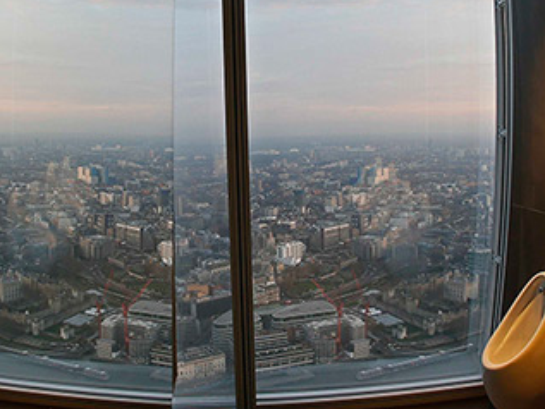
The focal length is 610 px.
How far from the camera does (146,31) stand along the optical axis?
0.83m

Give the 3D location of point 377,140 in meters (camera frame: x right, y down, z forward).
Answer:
(0.52, -0.32, 3.16)

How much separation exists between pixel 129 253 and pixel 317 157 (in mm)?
2473

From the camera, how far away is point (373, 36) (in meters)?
3.12

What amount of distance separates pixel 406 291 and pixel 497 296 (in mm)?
434

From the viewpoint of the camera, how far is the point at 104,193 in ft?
1.75

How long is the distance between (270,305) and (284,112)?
971 millimetres

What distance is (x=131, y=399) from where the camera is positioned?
2.30ft

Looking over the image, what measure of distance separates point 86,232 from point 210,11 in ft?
8.32

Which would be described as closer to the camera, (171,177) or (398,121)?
(171,177)

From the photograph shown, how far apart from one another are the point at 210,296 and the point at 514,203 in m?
1.44

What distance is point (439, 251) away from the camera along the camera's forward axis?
3.28m

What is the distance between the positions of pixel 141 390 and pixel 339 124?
2487 millimetres

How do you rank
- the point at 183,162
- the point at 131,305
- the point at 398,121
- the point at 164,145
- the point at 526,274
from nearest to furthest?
the point at 131,305, the point at 164,145, the point at 183,162, the point at 526,274, the point at 398,121

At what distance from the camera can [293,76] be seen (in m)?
3.05

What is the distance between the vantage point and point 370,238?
3229mm

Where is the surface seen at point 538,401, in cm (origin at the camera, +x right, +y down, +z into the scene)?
(95, 71, 231)

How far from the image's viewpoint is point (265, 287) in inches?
123

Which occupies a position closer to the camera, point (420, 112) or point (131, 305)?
point (131, 305)

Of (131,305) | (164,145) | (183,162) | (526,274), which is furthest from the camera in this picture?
(526,274)

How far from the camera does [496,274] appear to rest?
3.20 m

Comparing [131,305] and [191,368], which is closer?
[131,305]

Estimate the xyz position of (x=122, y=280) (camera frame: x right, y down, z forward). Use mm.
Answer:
(-162, 83, 649)
